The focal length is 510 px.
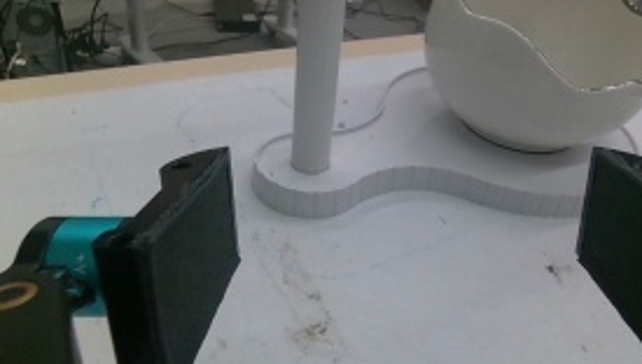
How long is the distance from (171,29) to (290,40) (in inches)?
19.50

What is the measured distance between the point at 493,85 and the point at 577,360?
0.136m

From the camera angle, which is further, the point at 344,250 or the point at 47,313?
the point at 344,250

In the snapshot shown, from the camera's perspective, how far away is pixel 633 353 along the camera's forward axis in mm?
198

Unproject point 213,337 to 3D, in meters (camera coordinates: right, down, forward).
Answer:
(-0.040, 0.058, 0.194)

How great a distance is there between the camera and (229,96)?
350 millimetres

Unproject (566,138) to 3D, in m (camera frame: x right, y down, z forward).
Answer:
(0.134, -0.024, 0.265)

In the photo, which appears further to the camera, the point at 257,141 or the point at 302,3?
the point at 257,141

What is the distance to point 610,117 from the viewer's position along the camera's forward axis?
0.828ft

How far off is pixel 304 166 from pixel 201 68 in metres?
0.163

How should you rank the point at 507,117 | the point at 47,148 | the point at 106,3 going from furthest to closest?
the point at 106,3
the point at 47,148
the point at 507,117

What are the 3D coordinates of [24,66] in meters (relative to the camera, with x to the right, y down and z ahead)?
(-0.789, -0.310, 1.417)

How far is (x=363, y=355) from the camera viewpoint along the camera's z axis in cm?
19.1

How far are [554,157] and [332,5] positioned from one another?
168 mm

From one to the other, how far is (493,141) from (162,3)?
7.628 ft

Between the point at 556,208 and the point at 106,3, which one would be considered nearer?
the point at 556,208

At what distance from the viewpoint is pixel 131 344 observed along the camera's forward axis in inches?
2.96

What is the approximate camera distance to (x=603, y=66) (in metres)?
0.307

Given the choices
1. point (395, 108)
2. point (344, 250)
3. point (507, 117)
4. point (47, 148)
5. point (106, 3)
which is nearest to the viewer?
point (344, 250)

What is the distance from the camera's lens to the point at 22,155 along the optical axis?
27.7cm

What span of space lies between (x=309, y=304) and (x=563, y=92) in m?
0.158

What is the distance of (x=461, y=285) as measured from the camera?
0.223 metres

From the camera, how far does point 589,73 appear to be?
315 mm
